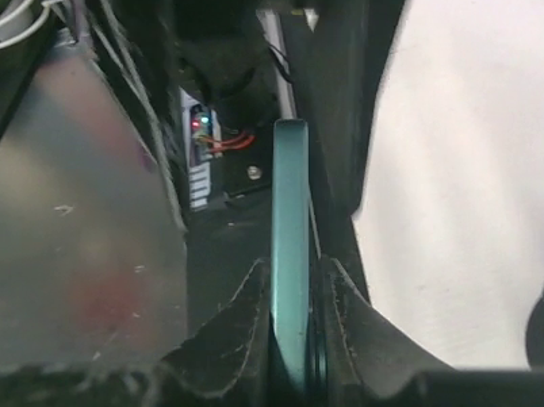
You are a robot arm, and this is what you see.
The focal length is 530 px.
- Would you say point (233, 231) lies more than 20 cm from where the camera is? Reply YES or NO.
- YES
- From where this photo was taken, how far away is point (487, 342)?
- The z-distance from the camera to point (487, 342) is 38.6 cm.
- what's the gap in depth from point (268, 231) to point (66, 65)
- Measured from the camera, point (66, 65) sits behind point (268, 231) by 25.8 cm.
- Work out how far point (164, 334) is from the camera's viewpoint.
- From the viewpoint of this photo, point (164, 334) is 48.5 cm away.
- From this vantage point, how far off is point (337, 338)?
- In this image, the depth of point (337, 338) is roughly 8.9 cm.
- Tell me how far it is between point (268, 231) and point (233, 231).
- The vector from point (268, 231) to point (233, 231) has a length of 3.7 cm.
- Checking: how far is point (268, 329) from my camera right now?
- The distance from the camera to point (268, 329) comes out to 9.8 cm.
- Let me check the distance from point (66, 65) to point (164, 334).
- The 3D distance between point (66, 65) and point (164, 334) comes to 45.3 cm.
